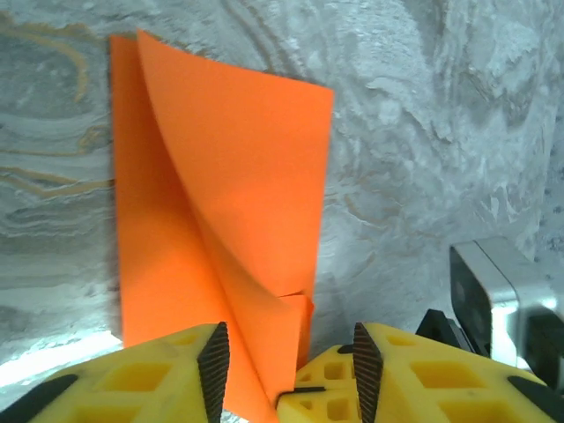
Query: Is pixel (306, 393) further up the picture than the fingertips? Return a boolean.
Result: false
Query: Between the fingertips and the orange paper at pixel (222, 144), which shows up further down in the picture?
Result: the fingertips
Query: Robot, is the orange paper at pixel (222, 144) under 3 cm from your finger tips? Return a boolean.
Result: false
